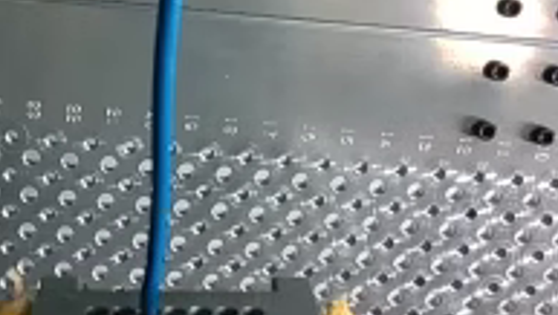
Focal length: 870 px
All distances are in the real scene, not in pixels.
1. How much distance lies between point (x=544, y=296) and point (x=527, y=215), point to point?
Roughly 5 centimeters.
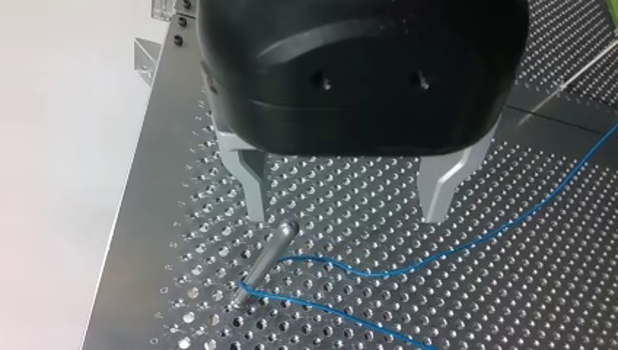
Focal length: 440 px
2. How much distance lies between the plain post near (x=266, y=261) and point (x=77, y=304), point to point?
Roughly 17 centimeters.
